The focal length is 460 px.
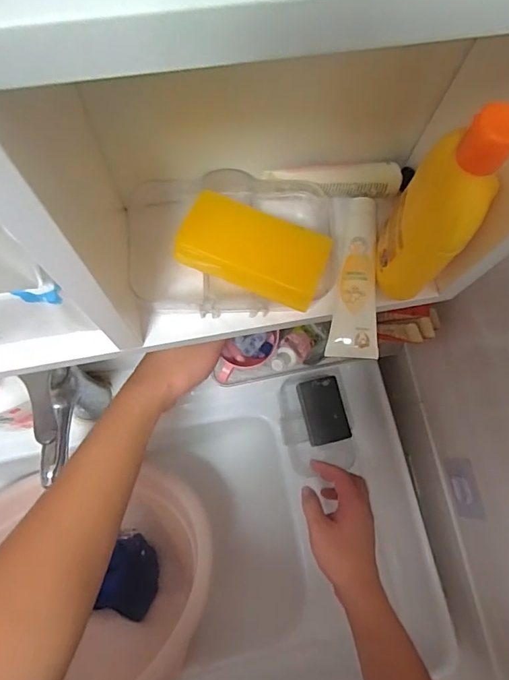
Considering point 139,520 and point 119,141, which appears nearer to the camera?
point 119,141

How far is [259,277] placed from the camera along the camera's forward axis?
29.3 centimetres

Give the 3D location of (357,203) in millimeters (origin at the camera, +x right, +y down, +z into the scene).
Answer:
(74, -97, 329)

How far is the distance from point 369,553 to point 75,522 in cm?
30.5

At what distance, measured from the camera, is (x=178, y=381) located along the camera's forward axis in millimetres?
421

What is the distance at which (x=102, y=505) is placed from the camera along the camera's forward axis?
0.356 metres

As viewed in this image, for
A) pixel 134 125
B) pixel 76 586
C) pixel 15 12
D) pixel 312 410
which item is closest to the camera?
pixel 15 12

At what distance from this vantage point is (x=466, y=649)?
1.921 feet

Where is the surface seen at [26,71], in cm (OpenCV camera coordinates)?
(-5.1, -6.1, 10.5)

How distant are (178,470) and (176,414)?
0.086 meters

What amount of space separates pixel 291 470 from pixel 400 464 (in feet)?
0.475

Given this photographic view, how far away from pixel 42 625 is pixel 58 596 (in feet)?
0.058

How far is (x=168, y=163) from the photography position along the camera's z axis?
303 millimetres

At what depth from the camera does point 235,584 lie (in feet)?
2.248

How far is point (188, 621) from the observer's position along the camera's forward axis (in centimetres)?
47.8

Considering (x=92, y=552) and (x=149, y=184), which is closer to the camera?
(x=149, y=184)

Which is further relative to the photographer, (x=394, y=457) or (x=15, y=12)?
(x=394, y=457)

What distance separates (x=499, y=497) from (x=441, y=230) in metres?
0.341

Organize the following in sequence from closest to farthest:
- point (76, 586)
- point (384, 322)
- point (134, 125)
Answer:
1. point (134, 125)
2. point (76, 586)
3. point (384, 322)

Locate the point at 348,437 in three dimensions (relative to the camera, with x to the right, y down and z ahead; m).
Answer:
(0.123, 0.127, 0.610)

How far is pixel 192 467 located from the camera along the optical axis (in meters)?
0.737

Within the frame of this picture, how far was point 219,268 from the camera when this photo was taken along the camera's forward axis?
289mm

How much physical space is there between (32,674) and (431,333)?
1.437 ft
